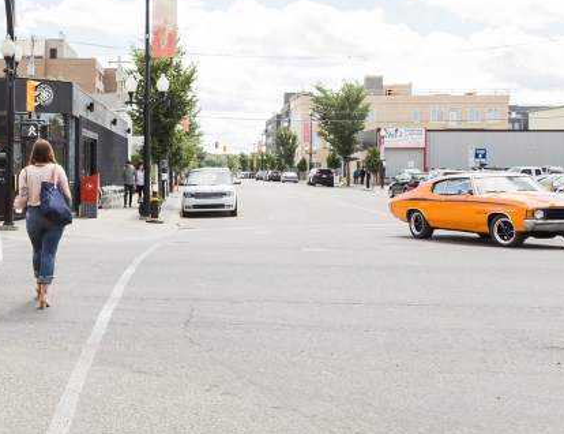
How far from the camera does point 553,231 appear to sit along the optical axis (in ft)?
48.7

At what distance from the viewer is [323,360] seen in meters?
6.21

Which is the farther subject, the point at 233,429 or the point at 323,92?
the point at 323,92

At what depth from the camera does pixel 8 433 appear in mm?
4413

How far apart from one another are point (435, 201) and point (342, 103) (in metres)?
61.6

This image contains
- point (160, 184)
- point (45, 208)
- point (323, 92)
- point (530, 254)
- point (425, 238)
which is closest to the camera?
point (45, 208)

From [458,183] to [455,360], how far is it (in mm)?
10687

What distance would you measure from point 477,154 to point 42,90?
35.1 metres

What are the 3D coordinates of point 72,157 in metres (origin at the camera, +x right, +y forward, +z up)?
(-6.78, 25.43, 1.92)

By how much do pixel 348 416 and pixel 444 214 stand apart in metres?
12.1

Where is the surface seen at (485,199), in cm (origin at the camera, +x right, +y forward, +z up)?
(393, 1575, 34)

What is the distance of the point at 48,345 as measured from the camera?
648cm

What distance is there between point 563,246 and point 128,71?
16.9 meters

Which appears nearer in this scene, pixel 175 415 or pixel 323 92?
pixel 175 415

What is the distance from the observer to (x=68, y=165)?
25341 mm

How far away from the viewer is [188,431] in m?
4.53

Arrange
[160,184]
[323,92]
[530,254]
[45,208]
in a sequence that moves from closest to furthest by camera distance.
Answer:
[45,208], [530,254], [160,184], [323,92]

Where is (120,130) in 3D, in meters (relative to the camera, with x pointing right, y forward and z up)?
(-8.63, 42.00, 4.62)

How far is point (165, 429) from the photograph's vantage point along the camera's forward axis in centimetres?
456

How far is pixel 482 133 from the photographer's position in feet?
230

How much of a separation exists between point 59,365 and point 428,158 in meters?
65.0

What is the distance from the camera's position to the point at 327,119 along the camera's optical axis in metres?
78.0

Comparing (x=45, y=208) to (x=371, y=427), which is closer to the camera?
(x=371, y=427)
